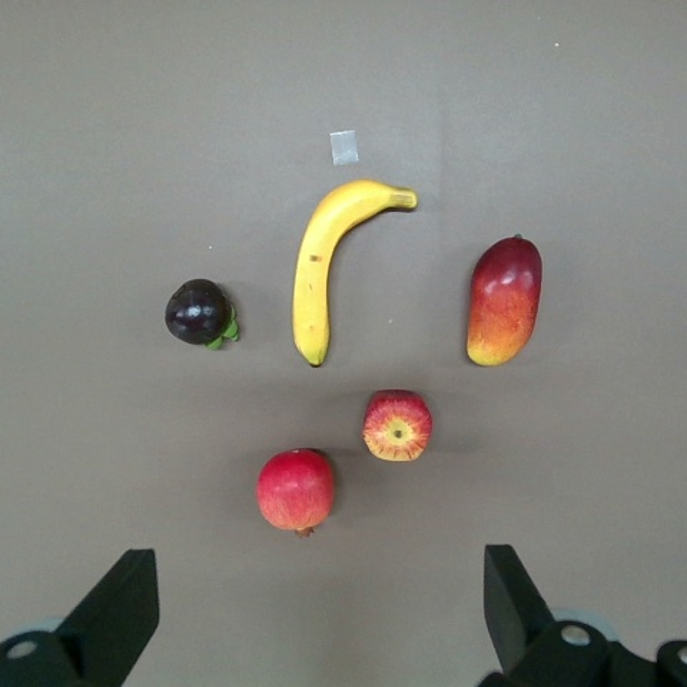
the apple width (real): 6.4 centimeters
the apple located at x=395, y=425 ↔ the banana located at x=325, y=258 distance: 16.8 centimeters
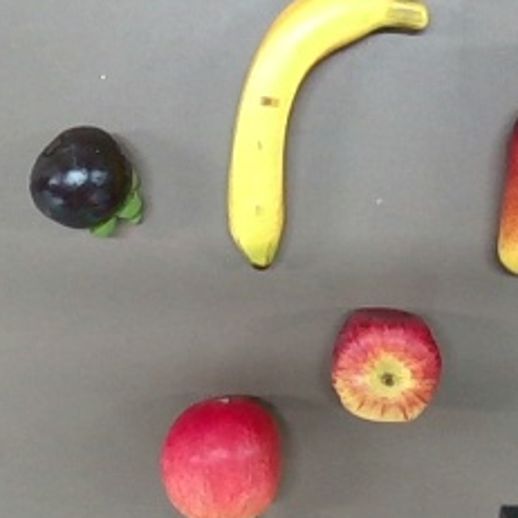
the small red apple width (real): 6.6 centimeters
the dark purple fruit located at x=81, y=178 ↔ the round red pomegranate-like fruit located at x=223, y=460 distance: 18.8 centimeters
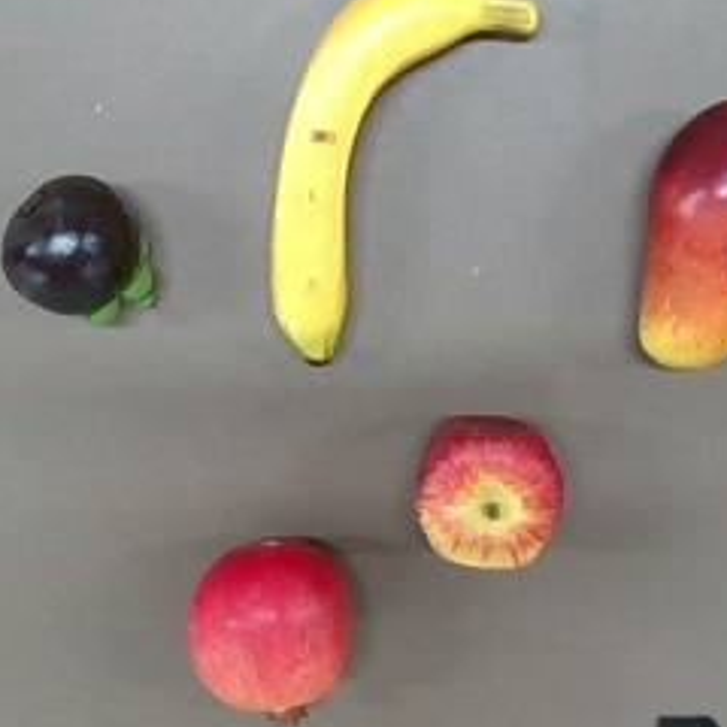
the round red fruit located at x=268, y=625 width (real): 7.4 centimeters
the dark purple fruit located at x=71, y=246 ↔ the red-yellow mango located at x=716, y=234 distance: 27.4 centimeters
